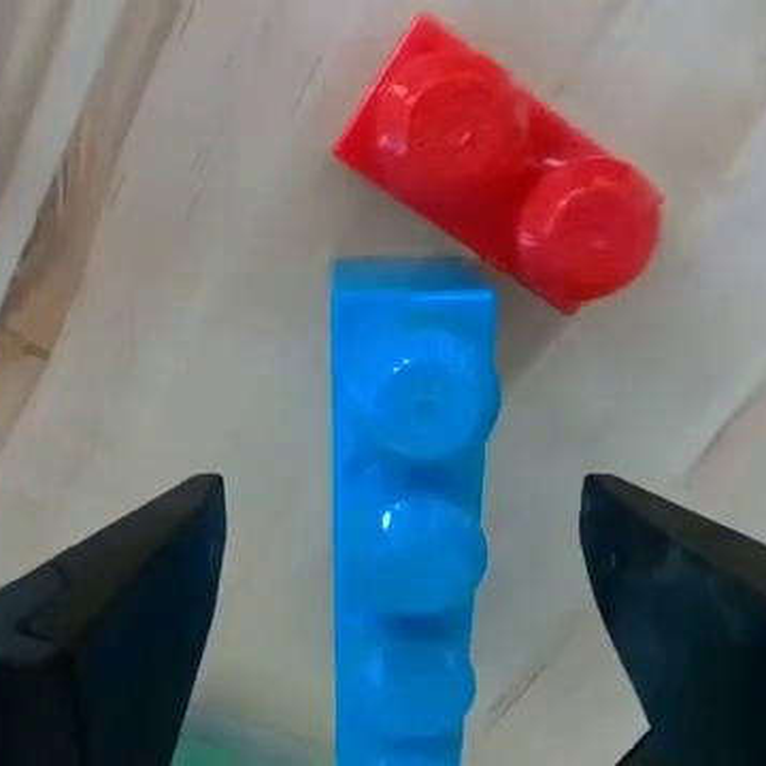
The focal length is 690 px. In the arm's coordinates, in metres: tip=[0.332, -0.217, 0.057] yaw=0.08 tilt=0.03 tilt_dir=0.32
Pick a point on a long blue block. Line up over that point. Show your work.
Long blue block: pixel (411, 501)
Where the gripper would land: (400, 464)
Error right in the image ~ 0.001 m
Error up in the image ~ -0.007 m
Image right, in the arm's axes = (cos(yaw), sin(yaw)) = (cos(0.08), sin(0.08)) = (0.997, 0.080)
Image up, in the arm's axes = (-sin(yaw), cos(yaw)) = (-0.080, 0.997)
Move = error right * image right + error up * image up = 0.001 * (0.997, 0.080) + (-0.007) * (-0.080, 0.997) = (0.002, -0.007) m
Target = tip + move = (0.332, -0.217) + (0.002, -0.007) = (0.334, -0.224) m
Distance to move = sqrt(0.002**2 + (-0.007)**2) = 0.007 m
Lined up already (within 0.02 m)? 0.007 < 0.02, so yes
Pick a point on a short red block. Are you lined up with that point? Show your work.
Short red block: pixel (507, 162)
Where the gripper would land: (400, 464)
Error right in the image ~ 0.019 m
Error up in the image ~ 0.052 m
Image right, in the arm's axes = (cos(yaw), sin(yaw)) = (cos(0.08), sin(0.08)) = (0.997, 0.080)
Image up, in the arm's axes = (-sin(yaw), cos(yaw)) = (-0.080, 0.997)
Move = error right * image right + error up * image up = 0.019 * (0.997, 0.080) + 0.052 * (-0.080, 0.997) = (0.015, 0.053) m
Target = tip + move = (0.332, -0.217) + (0.015, 0.053) = (0.347, -0.164) m
Distance to move = sqrt(0.015**2 + 0.053**2) = 0.055 m
Lined up (within 0.02 m)? 0.055 >= 0.02, so no
